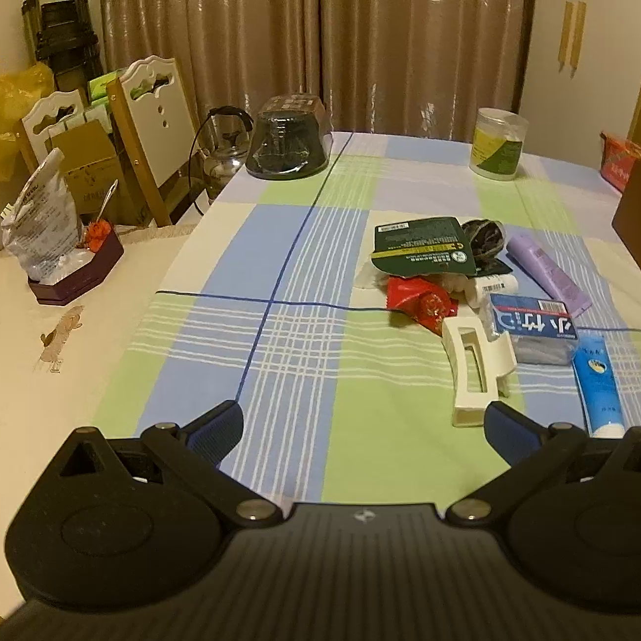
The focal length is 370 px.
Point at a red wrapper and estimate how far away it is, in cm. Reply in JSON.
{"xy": [425, 301], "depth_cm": 30.1}
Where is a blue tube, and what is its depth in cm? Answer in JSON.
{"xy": [592, 361], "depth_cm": 27.4}
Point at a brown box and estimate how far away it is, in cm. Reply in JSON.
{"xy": [90, 167], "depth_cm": 77.8}
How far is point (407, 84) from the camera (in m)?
1.30
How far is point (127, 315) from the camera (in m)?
0.67
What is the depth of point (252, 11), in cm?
102.3
